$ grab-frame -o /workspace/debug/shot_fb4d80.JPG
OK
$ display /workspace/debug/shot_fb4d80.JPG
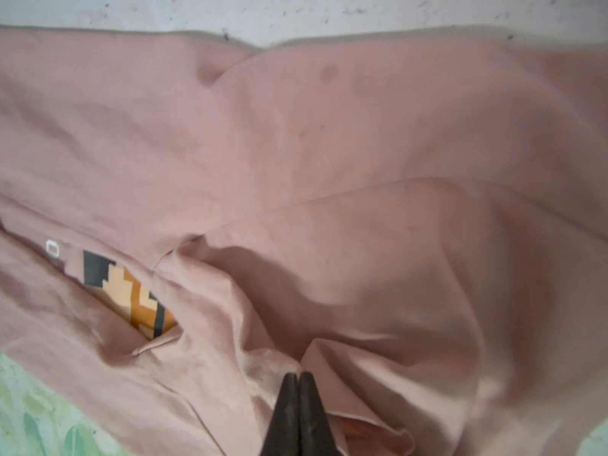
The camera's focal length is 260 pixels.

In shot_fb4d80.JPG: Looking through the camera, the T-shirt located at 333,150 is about 113 mm away.
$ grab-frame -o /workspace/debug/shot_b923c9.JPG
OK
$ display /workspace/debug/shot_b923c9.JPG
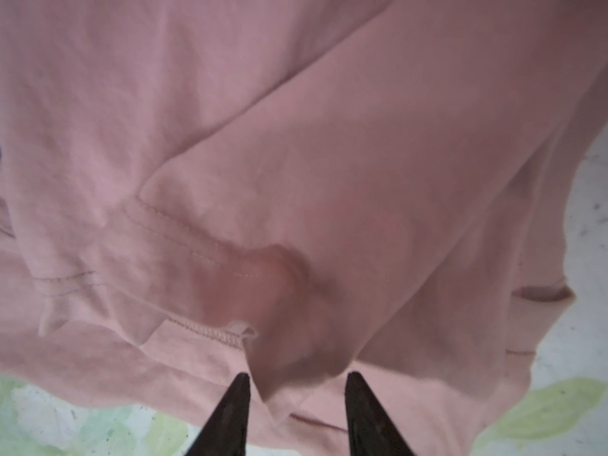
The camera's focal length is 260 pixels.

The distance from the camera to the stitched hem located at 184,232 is 89 mm.
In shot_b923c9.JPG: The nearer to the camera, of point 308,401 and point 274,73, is point 274,73.
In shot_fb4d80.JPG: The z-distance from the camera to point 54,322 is 167 mm.
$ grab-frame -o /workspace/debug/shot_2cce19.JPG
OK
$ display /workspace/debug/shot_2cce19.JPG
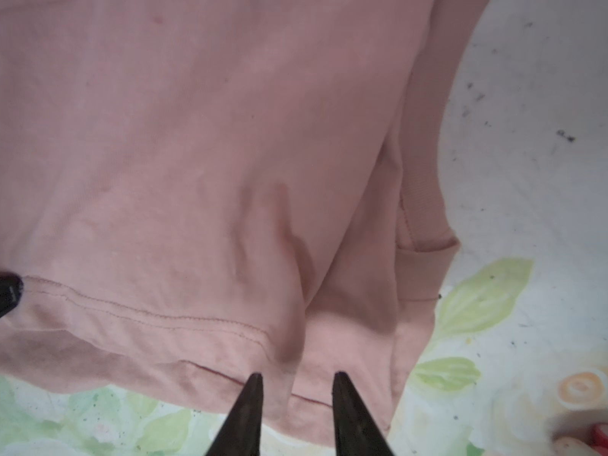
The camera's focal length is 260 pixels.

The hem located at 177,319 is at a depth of 122 mm.
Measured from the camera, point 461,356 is 139 mm away.
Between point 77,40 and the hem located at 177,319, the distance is 116 mm.
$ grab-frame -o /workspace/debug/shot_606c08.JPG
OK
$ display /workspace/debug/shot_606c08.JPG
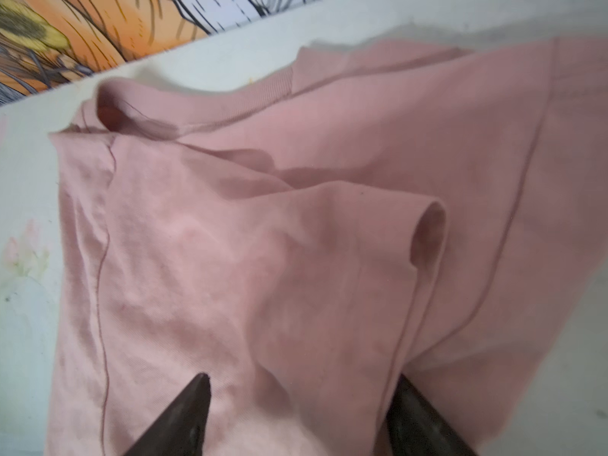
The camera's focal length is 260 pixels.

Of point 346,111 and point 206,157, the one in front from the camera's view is point 346,111.
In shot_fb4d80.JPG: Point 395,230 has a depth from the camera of 110 mm.
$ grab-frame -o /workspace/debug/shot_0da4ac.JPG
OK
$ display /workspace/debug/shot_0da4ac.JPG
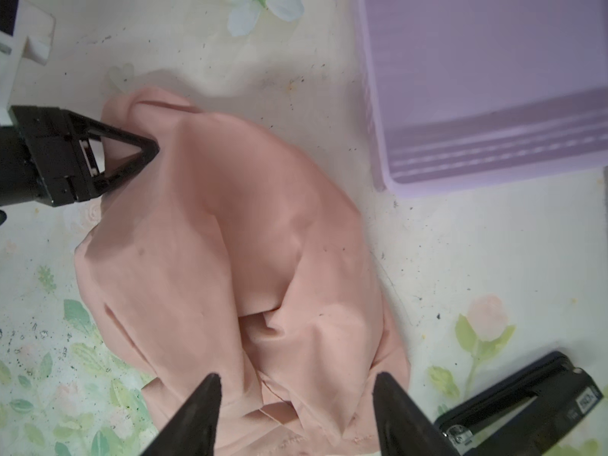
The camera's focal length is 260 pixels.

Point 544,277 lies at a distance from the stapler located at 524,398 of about 118 mm.
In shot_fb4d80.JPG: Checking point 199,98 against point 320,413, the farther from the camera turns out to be point 199,98.
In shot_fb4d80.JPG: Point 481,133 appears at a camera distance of 103 mm.
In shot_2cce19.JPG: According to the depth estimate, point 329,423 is 145 mm from the camera.
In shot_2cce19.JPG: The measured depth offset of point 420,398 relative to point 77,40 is 44 mm.
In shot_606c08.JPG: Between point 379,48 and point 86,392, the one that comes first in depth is point 379,48.
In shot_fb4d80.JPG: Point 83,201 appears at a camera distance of 148 mm.
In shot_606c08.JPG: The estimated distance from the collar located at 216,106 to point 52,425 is 227 mm.
